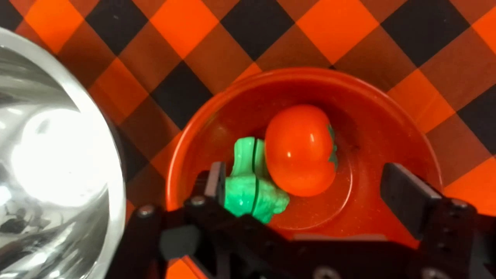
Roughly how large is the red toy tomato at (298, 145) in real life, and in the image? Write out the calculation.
True span ≈ 5.8 cm
Endpoints: (295, 106), (302, 196)
Span in pixels = √((302 − 295)² + (196 − 106)²) = 90 px
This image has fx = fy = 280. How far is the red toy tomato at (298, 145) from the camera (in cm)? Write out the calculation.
Depth = focal length × true span / span in pixels = 280 × 5.8 / 90 = 18.0 cm
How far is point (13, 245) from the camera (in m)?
0.206
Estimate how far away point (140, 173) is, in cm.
24.5
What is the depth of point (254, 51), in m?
0.211
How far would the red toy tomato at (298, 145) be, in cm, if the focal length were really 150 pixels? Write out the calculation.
Depth = focal length × true span / span in pixels = 150 × 5.8 / 90 = 9.7 cm
